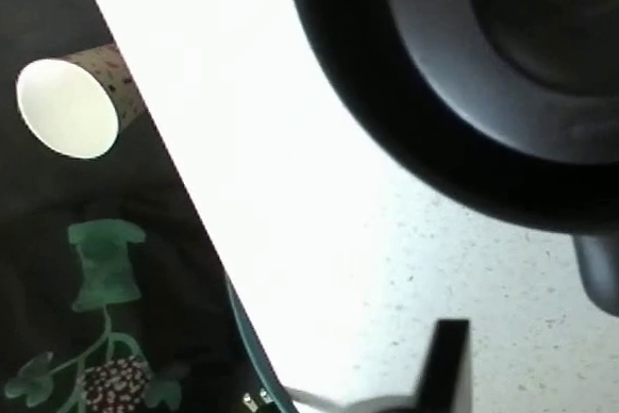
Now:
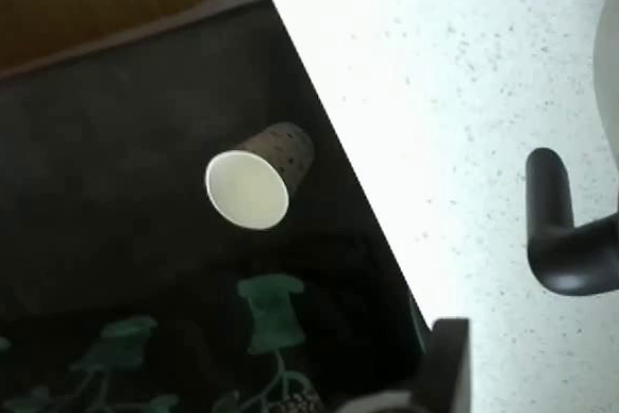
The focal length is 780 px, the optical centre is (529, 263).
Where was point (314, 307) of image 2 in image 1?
[156, 260]
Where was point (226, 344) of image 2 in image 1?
[47, 298]
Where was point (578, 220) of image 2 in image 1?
hidden
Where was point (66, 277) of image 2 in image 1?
out of view
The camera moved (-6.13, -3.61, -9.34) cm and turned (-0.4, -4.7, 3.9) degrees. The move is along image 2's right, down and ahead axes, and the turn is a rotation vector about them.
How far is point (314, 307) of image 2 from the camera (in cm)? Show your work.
Match in image 1: (156, 260)
Lens distortion: small
Without the rotation = (156, 260) rotated by (0.4, 4.7, -3.9) degrees = (232, 277)
Shift in x = 232 - 314 = -82 px
Pixels from centre = 232 - 529 = -297 px
Depth = (focal length * move right - pixels from centre * move ahead) / shift = (780 * (-6.13) - (-297) * (-9.34)) / (-82) = (-4781.4 - 2773.98) / (-82) = -7555.38 / (-82) = 92.1 cm
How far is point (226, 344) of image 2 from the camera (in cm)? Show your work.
Match in image 1: (47, 298)
Lens distortion: small
Without the rotation = (47, 298) rotated by (0.4, 4.7, -3.9) degrees = (135, 320)
Shift in x = 135 - 226 = -91 px
Pixels from centre = 135 - 529 = -394 px
Depth = (focal length * move right - pixels from centre * move ahead) / shift = (780 * (-6.13) - (-394) * (-9.34)) / (-91) = (-4781.4 - 3679.96) / (-91) = -8461.36 / (-91) = 93.0 cm
